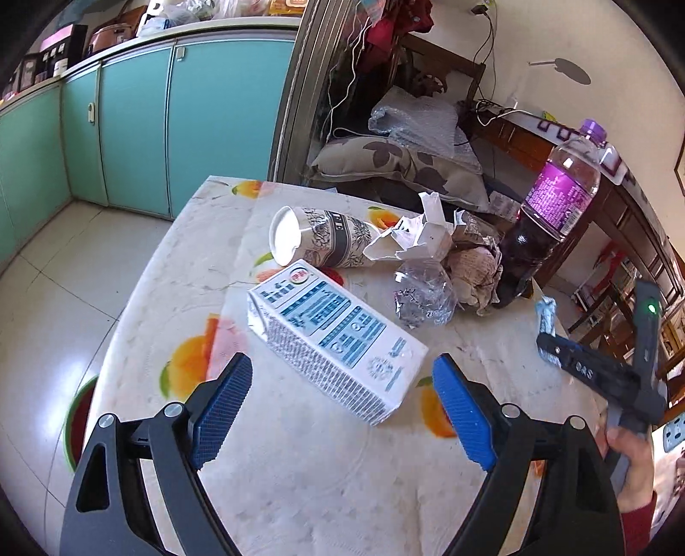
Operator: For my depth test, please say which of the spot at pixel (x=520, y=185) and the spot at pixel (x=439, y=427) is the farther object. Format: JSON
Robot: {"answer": "spot at pixel (x=520, y=185)"}
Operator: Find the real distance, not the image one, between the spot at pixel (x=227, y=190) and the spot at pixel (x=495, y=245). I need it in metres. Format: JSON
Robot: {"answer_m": 0.315}
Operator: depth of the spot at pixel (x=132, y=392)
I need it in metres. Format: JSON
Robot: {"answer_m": 0.115}
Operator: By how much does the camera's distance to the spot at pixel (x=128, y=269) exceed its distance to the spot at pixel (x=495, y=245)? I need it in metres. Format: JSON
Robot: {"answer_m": 0.439}
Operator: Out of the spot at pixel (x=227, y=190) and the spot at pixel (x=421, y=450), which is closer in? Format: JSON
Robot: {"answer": "spot at pixel (x=421, y=450)"}
